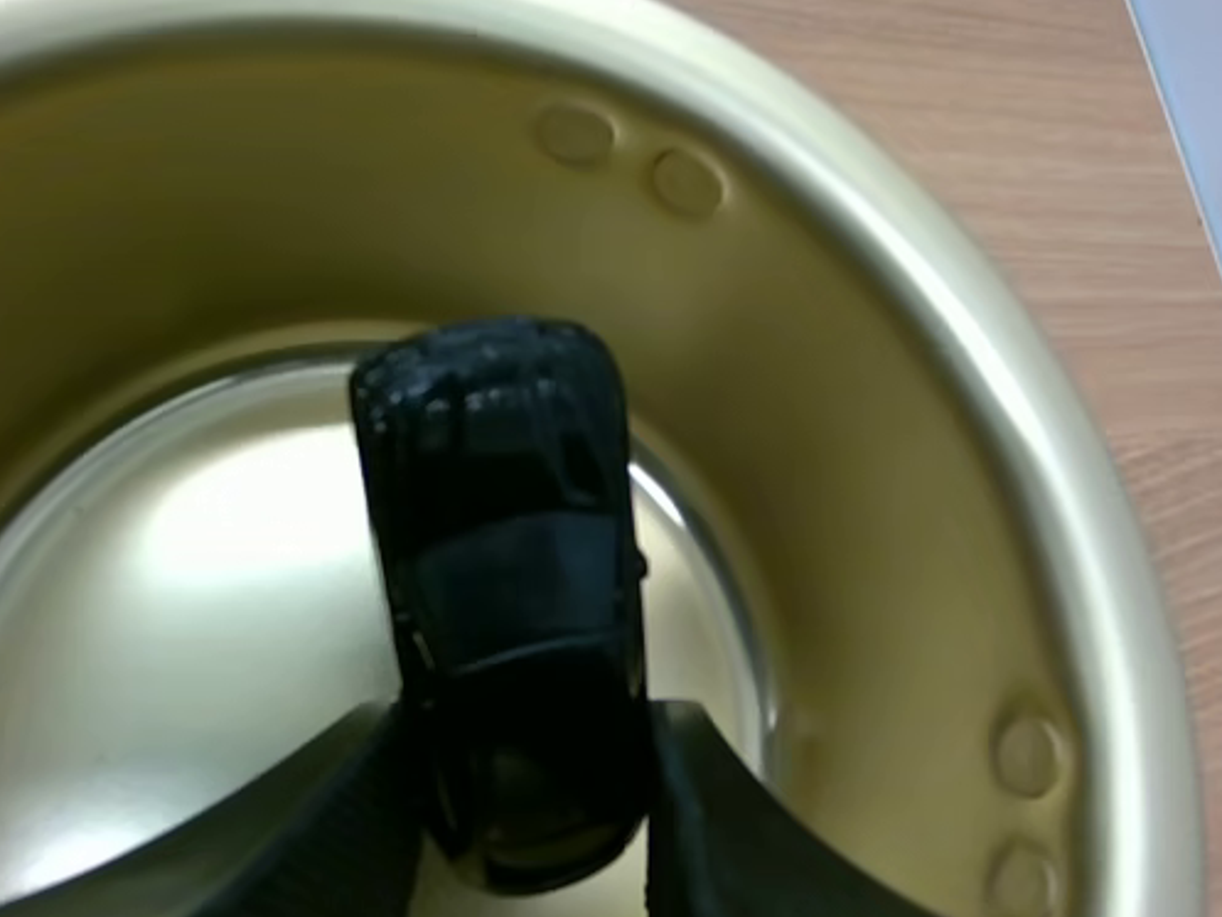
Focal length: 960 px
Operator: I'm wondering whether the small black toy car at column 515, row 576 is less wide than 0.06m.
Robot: Yes.
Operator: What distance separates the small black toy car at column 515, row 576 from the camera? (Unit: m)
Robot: 0.096m or so.
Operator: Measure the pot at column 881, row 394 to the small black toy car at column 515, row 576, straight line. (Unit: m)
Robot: My estimate is 0.053m.
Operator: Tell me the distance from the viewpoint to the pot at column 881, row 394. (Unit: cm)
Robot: The pot at column 881, row 394 sits about 12.0cm away.
